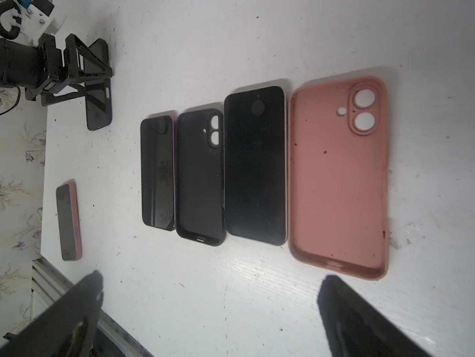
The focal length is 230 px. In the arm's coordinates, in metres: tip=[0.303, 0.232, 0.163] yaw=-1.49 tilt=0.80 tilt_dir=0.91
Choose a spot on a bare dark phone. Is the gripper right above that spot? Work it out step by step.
Bare dark phone: at (156, 130)
Spot straight below the gripper: (306, 216)
Gap right in the image ≈ -0.196 m
Gap up in the image ≈ 0.090 m
Image right, in the arm's axes = (cos(yaw), sin(yaw)) = (cos(-1.49), sin(-1.49)) = (0.081, -0.997)
Image up, in the arm's axes = (-sin(yaw), cos(yaw)) = (0.997, 0.081)
Move = gap right · image right + gap up · image up = -0.196 · (0.081, -0.997) + 0.090 · (0.997, 0.081) = (0.074, 0.203) m
Target = tip + move = (0.303, 0.232) + (0.074, 0.203) = (0.377, 0.435) m
Length of the move = √(0.074² + 0.203²) = 0.216 m
Lined up (within 0.02 m)? 0.216 ≥ 0.02, so no
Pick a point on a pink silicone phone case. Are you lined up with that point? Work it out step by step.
Pink silicone phone case: at (339, 157)
Spot straight below the gripper: (306, 216)
Gap right in the image ≈ 0.028 m
Gap up in the image ≈ 0.051 m
Image right, in the arm's axes = (cos(yaw), sin(yaw)) = (cos(-1.49), sin(-1.49)) = (0.081, -0.997)
Image up, in the arm's axes = (-sin(yaw), cos(yaw)) = (0.997, 0.081)
Move = gap right · image right + gap up · image up = 0.028 · (0.081, -0.997) + 0.051 · (0.997, 0.081) = (0.053, -0.024) m
Target = tip + move = (0.303, 0.232) + (0.053, -0.024) = (0.356, 0.208) m
Length of the move = √(0.053² + (-0.024)²) = 0.058 m
Lined up (within 0.02 m)? 0.058 ≥ 0.02, so no
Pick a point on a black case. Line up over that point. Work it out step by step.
Black case: at (200, 225)
Spot straight below the gripper: (306, 216)
Gap right in the image ≈ -0.123 m
Gap up in the image ≈ -0.025 m
Image right, in the arm's axes = (cos(yaw), sin(yaw)) = (cos(-1.49), sin(-1.49)) = (0.081, -0.997)
Image up, in the arm's axes = (-sin(yaw), cos(yaw)) = (0.997, 0.081)
Move = gap right · image right + gap up · image up = -0.123 · (0.081, -0.997) + (-0.025) · (0.997, 0.081) = (-0.035, 0.121) m
Target = tip + move = (0.303, 0.232) + (-0.035, 0.121) = (0.268, 0.353) m
Length of the move = √((-0.035)² + 0.121²) = 0.126 m
Lined up before moving (within 0.02 m)? 0.126 ≥ 0.02, so no
